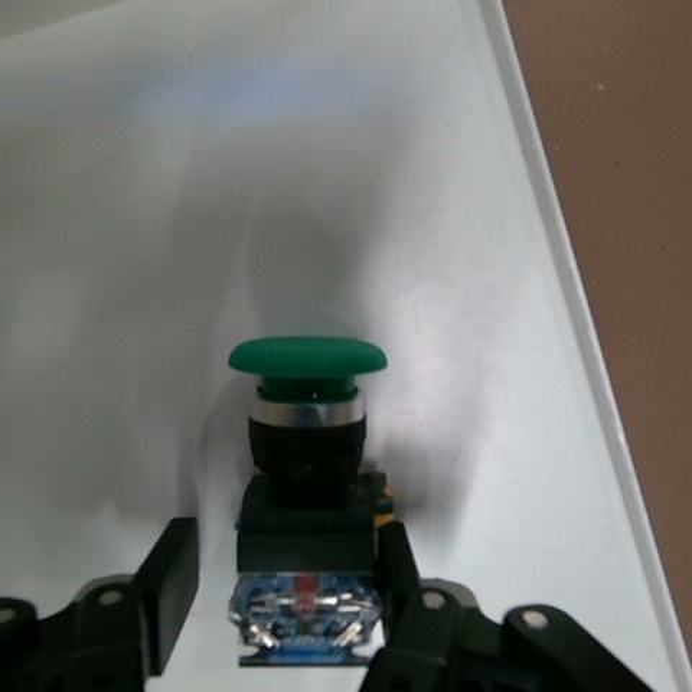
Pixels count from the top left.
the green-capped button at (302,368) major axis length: 4 cm
